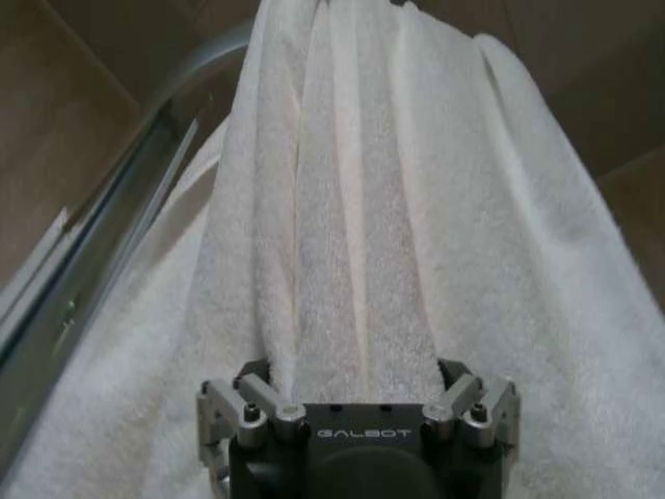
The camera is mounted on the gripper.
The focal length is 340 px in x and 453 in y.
The distance between the lens and the point at column 19, row 425 is 25.5 centimeters.
As the crow flies, the point at column 179, row 199 to the point at column 159, row 125 is 28.0 centimeters.
For the point at column 179, row 199 versus the point at column 88, row 127, the deeper object is the point at column 88, row 127.
